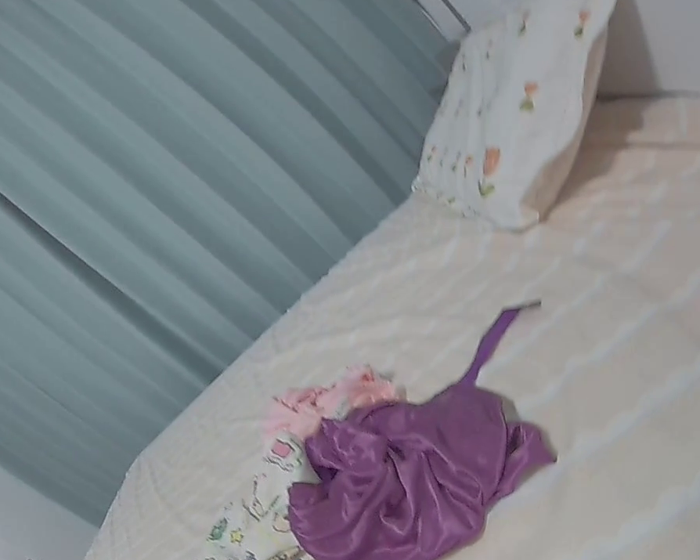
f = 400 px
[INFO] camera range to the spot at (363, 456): 0.34 m
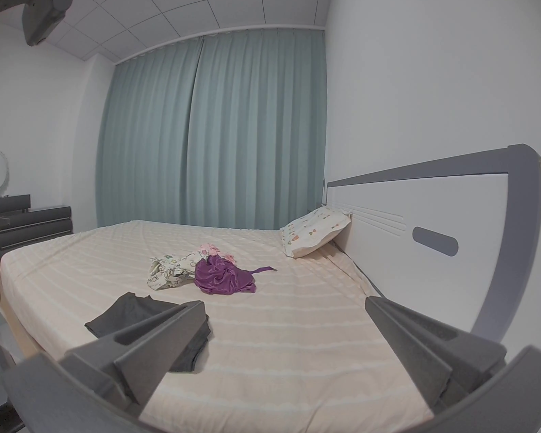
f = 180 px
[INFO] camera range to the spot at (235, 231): 1.54 m
